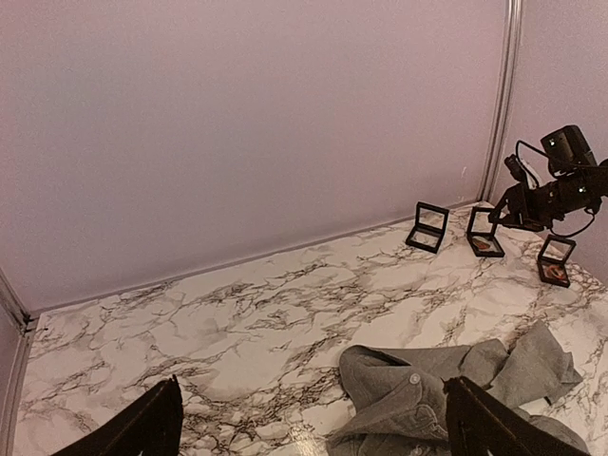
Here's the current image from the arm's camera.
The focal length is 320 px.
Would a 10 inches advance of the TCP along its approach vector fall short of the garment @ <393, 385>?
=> no
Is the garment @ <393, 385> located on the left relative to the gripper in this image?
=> no
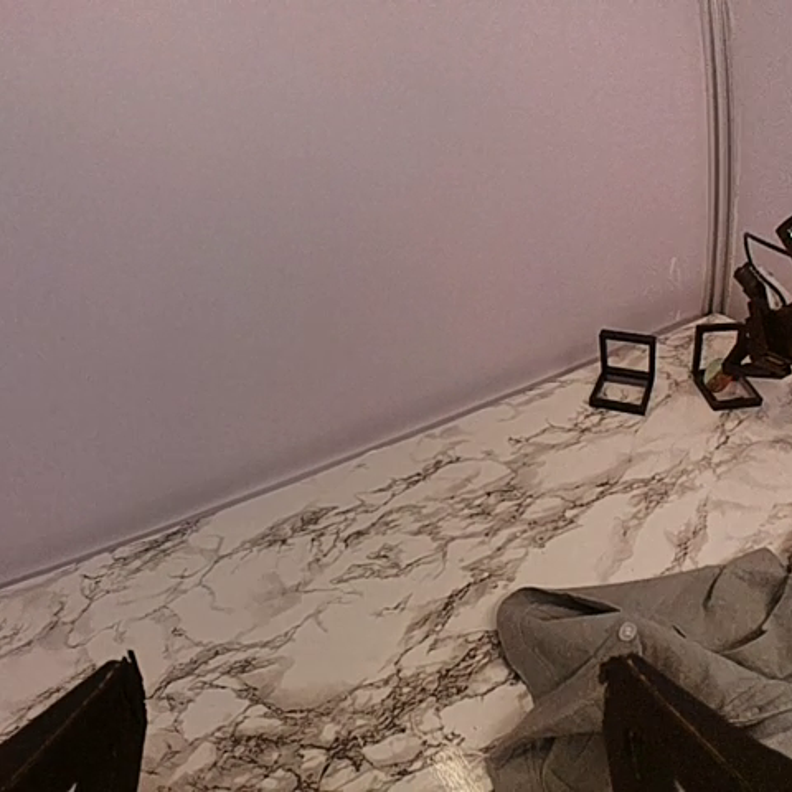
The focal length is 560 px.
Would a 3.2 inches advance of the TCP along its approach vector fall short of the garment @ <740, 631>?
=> yes
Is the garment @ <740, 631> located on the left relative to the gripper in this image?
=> no
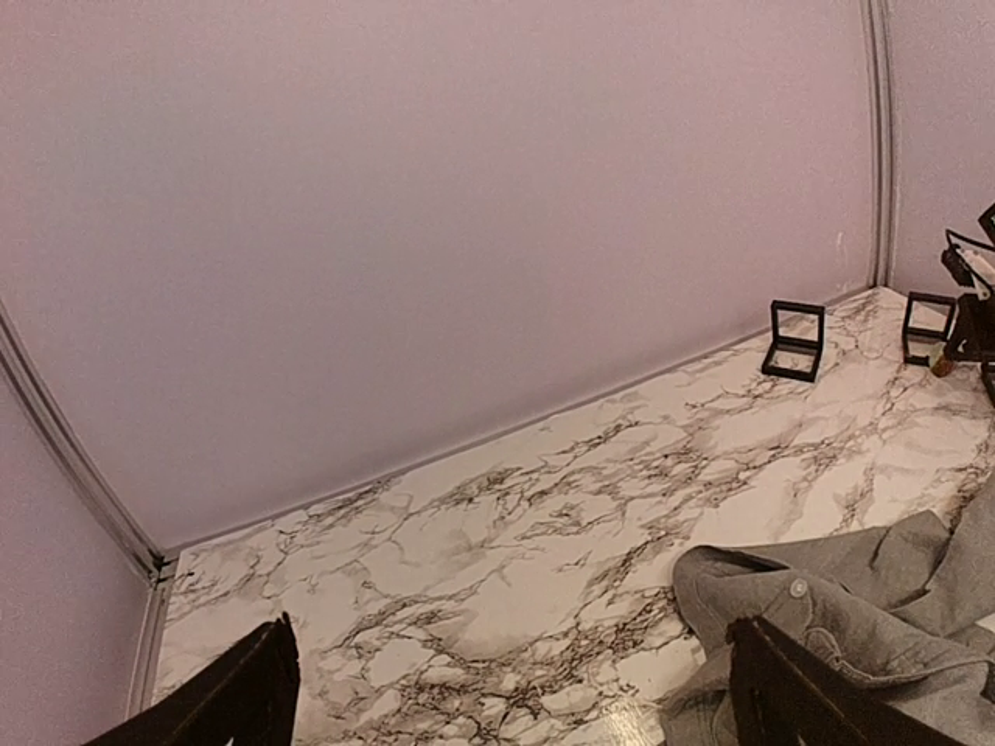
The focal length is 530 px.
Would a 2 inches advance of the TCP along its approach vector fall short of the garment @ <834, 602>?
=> yes
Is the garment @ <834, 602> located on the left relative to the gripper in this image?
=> no
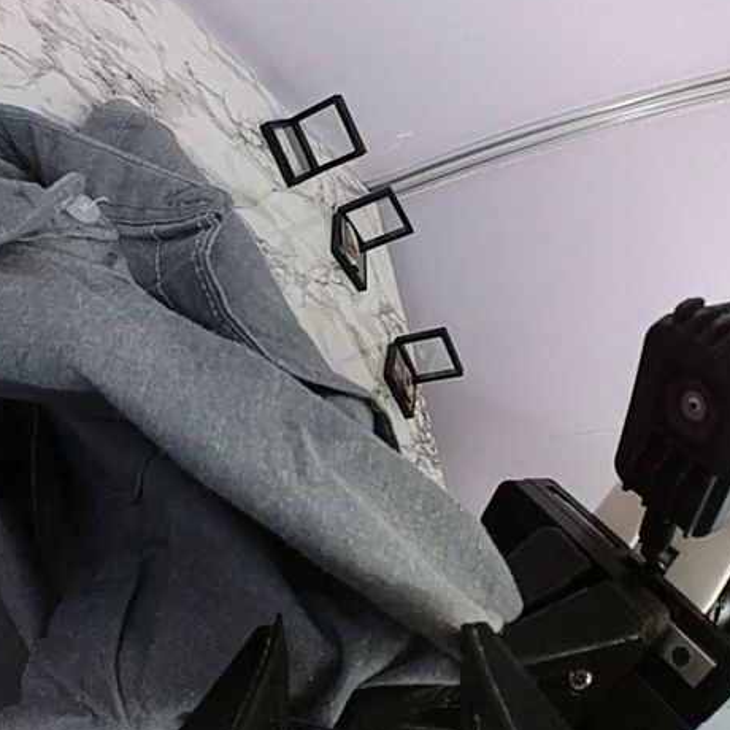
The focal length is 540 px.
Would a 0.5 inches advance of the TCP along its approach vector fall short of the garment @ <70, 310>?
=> yes
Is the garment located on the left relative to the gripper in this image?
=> yes
